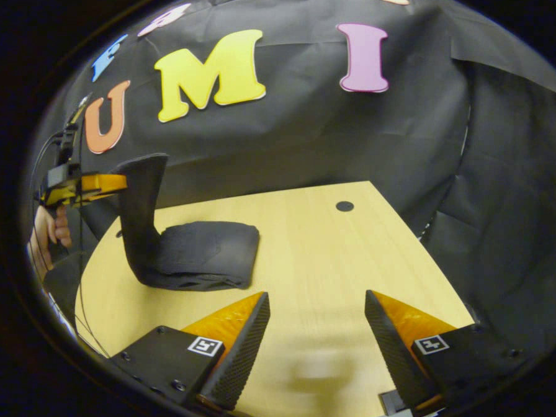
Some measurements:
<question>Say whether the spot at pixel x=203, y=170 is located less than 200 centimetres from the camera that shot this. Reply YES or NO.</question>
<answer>YES</answer>
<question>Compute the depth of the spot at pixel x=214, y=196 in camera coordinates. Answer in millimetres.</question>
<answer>716 millimetres</answer>
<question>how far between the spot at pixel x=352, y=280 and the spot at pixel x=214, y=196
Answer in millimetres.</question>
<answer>571 millimetres</answer>
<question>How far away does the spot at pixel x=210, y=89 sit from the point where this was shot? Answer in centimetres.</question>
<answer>46.7 centimetres</answer>
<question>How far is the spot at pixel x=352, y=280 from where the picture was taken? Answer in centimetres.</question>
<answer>34.7 centimetres</answer>
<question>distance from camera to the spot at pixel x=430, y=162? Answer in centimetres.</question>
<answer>60.2 centimetres</answer>
